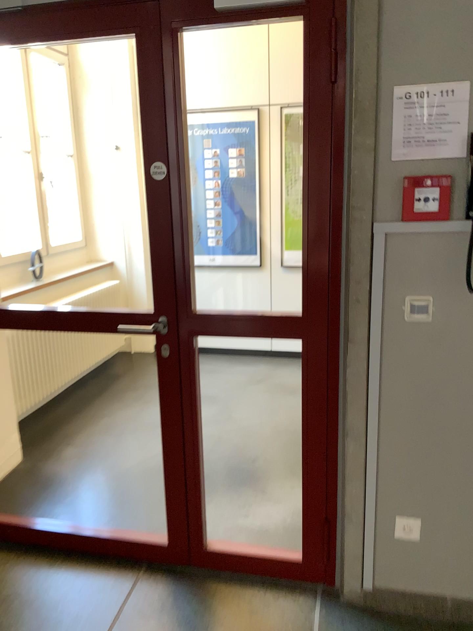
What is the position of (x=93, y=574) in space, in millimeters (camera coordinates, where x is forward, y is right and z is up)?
(2176, -586, -1097)

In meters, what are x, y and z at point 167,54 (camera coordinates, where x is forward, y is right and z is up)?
(1.73, -0.22, 0.84)

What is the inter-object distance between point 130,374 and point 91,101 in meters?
2.38

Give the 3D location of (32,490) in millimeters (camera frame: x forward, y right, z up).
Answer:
(2766, -1068, -955)

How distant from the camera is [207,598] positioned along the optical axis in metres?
2.05

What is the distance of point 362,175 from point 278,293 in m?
3.02

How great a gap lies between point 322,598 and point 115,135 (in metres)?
3.95

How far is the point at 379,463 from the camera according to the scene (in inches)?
72.8

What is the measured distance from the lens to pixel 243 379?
169 inches

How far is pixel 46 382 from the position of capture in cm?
369

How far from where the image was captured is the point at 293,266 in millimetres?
4547

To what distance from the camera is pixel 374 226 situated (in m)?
1.66

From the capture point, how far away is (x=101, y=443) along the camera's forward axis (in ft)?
10.7

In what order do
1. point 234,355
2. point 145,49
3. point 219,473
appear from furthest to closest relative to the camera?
point 234,355, point 219,473, point 145,49

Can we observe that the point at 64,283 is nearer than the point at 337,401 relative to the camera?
No

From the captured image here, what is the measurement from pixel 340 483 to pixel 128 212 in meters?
3.45

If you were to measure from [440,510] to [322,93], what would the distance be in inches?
57.4

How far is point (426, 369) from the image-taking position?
68.0 inches

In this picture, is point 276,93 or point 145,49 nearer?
point 145,49

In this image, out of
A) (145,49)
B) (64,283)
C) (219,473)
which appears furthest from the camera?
(64,283)

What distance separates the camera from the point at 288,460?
3008 millimetres

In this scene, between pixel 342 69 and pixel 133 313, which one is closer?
pixel 342 69

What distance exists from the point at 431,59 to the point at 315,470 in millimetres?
1422
